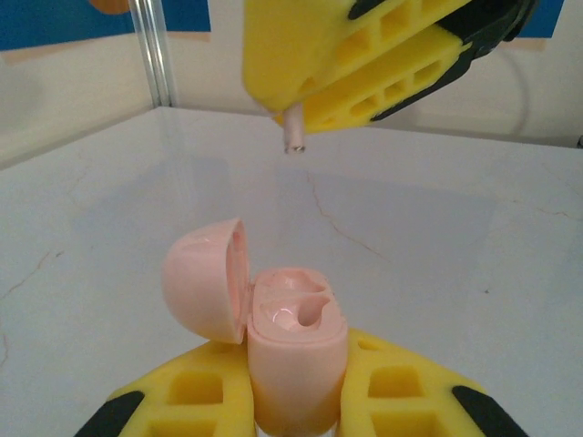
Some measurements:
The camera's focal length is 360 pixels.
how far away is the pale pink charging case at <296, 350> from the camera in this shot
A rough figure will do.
0.06 m
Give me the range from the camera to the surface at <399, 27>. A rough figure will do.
0.09 m
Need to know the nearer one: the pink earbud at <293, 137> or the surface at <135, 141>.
The pink earbud at <293, 137>
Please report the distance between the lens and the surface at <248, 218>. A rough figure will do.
0.34 m
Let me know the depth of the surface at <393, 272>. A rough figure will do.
0.27 m
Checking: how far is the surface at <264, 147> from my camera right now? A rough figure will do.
0.50 m
